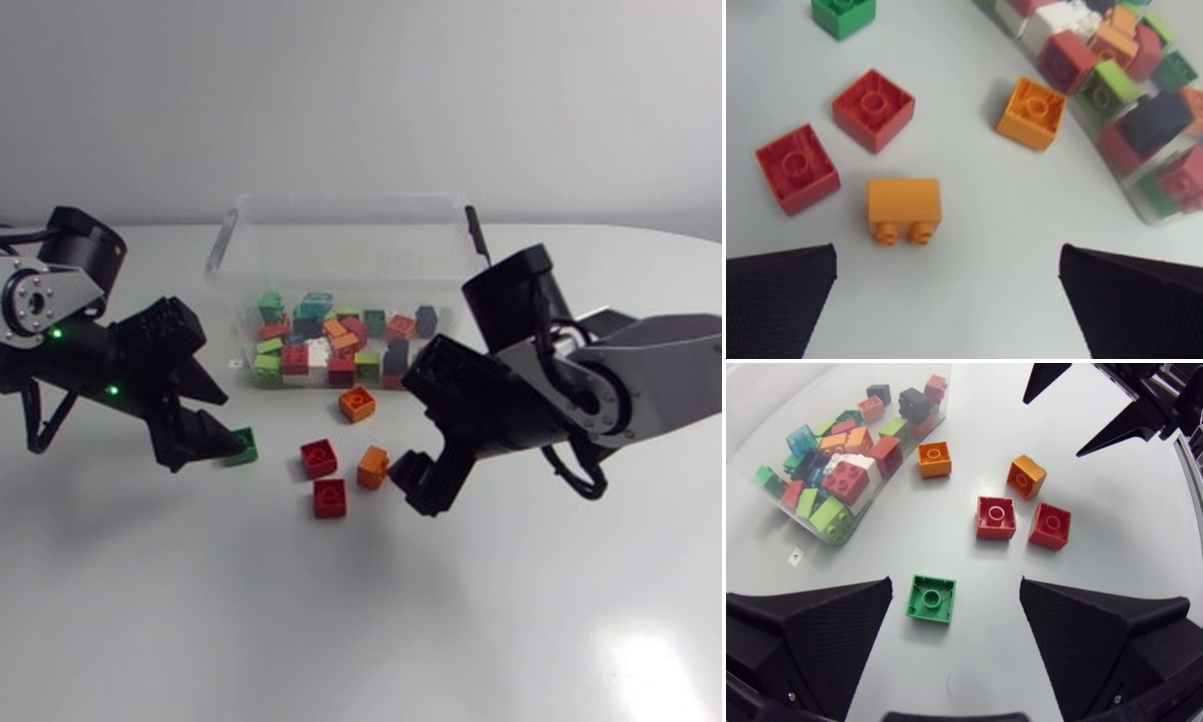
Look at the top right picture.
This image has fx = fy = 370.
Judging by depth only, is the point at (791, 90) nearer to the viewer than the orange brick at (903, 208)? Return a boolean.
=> False
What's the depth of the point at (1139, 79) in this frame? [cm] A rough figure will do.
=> 17 centimetres
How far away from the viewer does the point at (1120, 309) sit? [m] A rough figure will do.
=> 0.07 metres
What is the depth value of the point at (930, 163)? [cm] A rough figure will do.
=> 20 centimetres
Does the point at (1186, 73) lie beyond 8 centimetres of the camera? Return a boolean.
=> True
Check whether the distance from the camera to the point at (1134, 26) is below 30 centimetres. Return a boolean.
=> True
